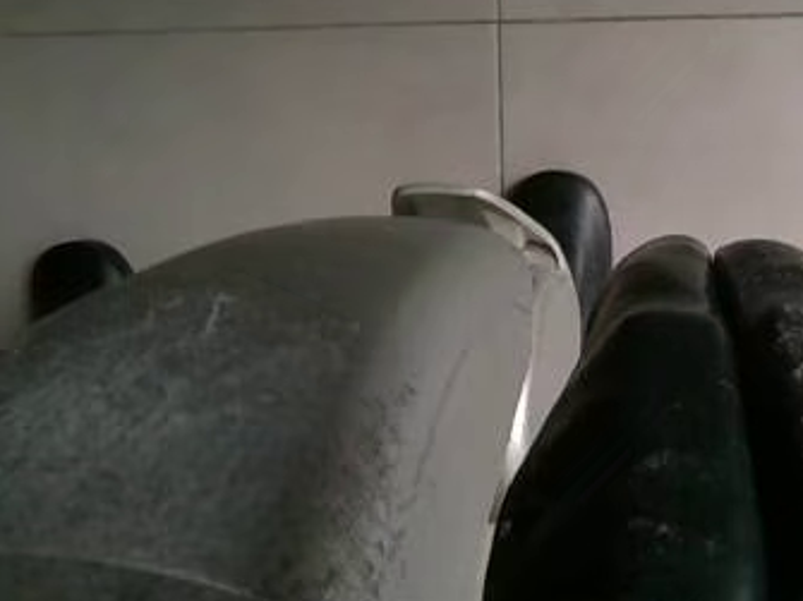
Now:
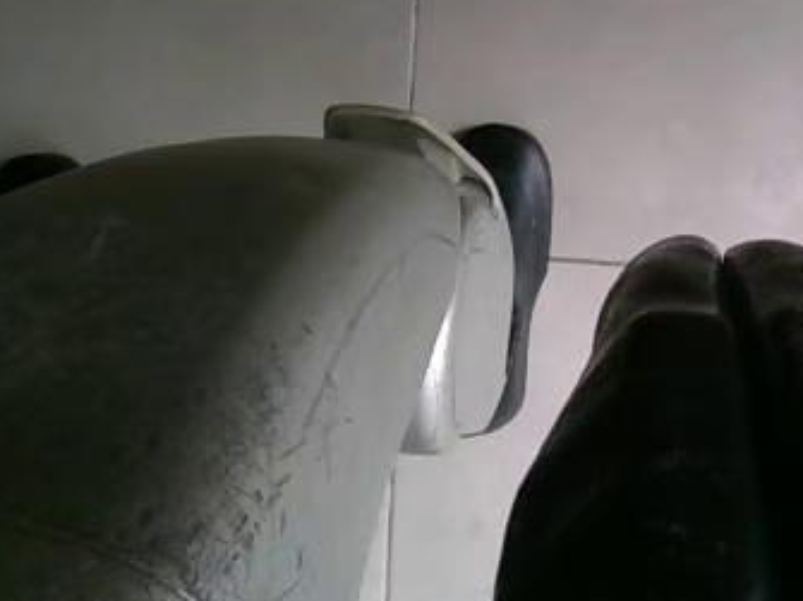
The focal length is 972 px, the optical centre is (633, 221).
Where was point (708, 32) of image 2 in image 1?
out of view
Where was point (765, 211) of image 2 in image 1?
out of view
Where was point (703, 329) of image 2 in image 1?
on the gripper
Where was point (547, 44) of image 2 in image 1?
out of view
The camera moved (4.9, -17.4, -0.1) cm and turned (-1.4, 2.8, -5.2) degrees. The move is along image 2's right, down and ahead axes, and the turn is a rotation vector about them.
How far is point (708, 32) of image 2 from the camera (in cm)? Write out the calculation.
Same point in image 1: out of view, so can't triangulate
Estimated depth ≈ 61.8 cm
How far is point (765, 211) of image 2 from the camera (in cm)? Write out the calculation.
Same point in image 1: out of view, so can't triangulate
Estimated depth ≈ 63.1 cm
